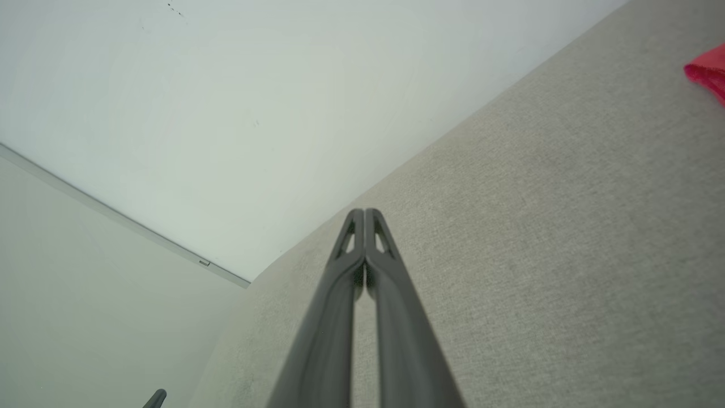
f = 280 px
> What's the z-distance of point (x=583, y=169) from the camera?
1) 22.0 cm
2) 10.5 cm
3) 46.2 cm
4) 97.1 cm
1
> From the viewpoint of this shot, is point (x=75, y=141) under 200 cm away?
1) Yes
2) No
1
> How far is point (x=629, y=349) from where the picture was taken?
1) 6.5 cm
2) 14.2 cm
2
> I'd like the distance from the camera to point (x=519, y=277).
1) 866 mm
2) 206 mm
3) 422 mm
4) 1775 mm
2
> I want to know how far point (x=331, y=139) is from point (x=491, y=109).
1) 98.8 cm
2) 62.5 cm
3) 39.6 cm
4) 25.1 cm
3
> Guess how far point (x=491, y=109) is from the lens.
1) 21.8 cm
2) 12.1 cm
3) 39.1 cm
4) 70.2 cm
3
